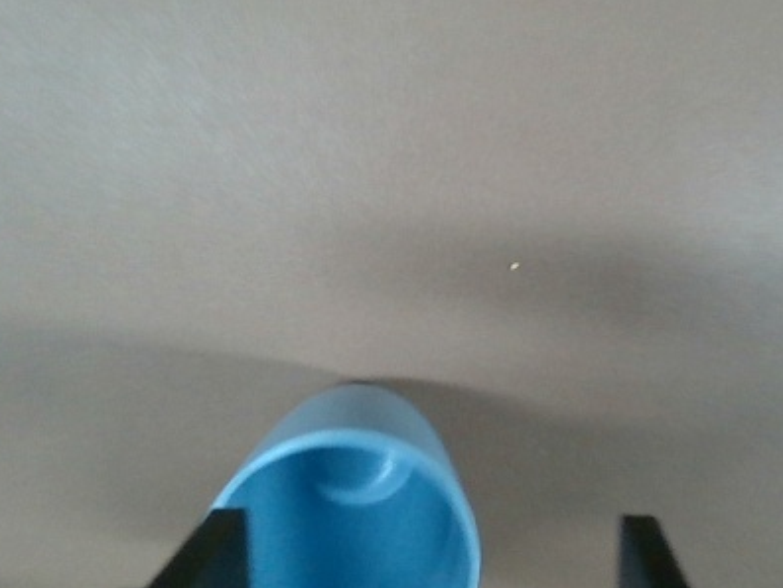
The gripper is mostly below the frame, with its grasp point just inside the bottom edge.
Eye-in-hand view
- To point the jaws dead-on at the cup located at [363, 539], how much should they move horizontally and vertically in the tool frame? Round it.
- The gripper should go 0.04 m left and 0.05 m down.
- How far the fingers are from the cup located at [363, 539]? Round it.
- About 0.14 m straight-line.
